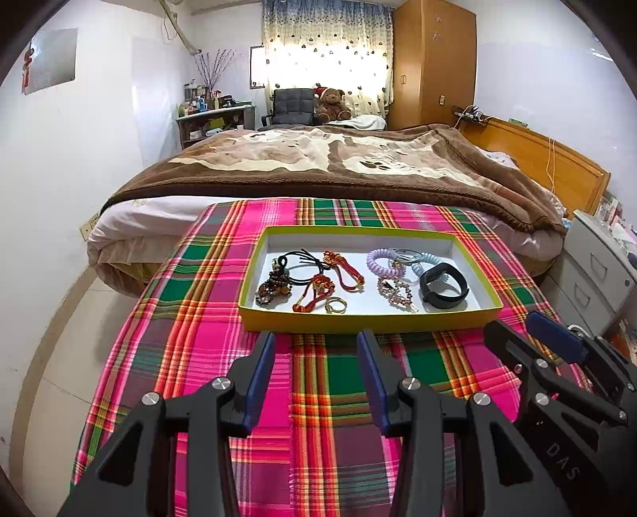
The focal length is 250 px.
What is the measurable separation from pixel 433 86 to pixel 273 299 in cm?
218.5

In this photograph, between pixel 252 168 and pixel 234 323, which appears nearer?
pixel 234 323

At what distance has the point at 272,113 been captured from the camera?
2126 mm

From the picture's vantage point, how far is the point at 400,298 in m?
0.263

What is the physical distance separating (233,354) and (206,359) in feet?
0.089

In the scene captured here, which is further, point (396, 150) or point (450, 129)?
point (450, 129)

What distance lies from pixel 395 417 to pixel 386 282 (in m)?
0.223

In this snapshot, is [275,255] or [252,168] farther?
[252,168]

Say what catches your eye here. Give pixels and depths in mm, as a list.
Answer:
- tray [370, 319]: 210 mm

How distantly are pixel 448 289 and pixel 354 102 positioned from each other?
2614 mm

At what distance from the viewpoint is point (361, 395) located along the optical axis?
0.182 metres

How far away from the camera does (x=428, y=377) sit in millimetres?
191

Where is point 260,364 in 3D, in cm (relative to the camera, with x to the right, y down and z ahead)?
(-2.1, 3.6, 9.0)

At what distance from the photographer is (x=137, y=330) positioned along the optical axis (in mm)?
214

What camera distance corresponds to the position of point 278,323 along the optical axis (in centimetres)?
21.8

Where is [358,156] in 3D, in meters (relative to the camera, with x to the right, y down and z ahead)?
(0.191, -0.519, 0.986)

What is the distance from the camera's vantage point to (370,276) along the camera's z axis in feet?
0.954

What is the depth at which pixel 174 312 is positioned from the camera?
0.780 ft
